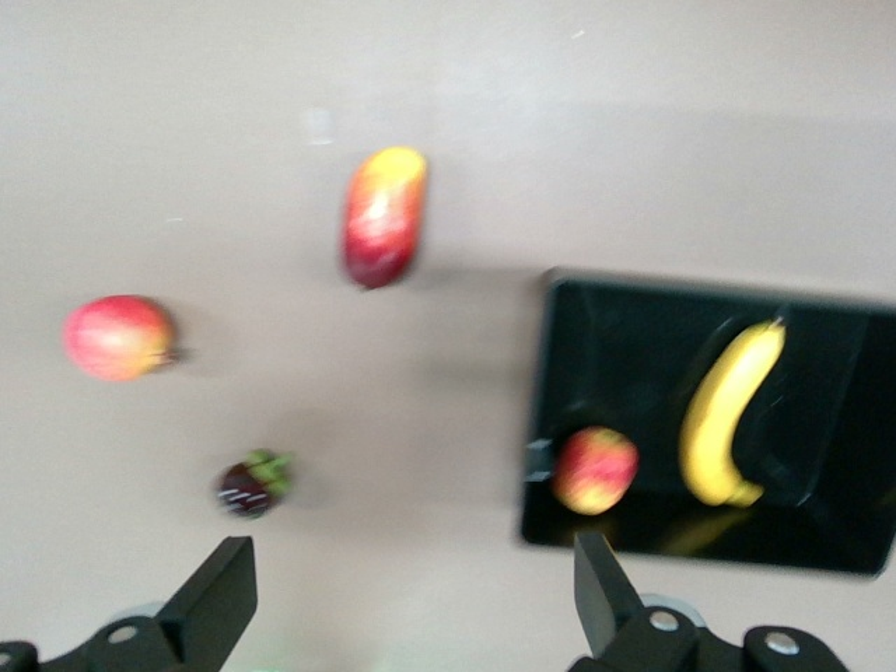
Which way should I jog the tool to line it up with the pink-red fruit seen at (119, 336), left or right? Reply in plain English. To center on the pink-red fruit seen at (119, 336), the arm must translate left.
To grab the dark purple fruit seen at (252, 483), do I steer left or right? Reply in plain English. The side of the gripper that the dark purple fruit seen at (252, 483) is on is the left.
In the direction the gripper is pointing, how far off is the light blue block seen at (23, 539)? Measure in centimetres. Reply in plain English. I don't see the light blue block anywhere in the frame.
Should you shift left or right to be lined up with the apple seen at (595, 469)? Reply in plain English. Horizontally, the apple seen at (595, 469) is offset from the gripper to the right.
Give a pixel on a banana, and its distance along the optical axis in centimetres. (728, 413), 50.1 cm
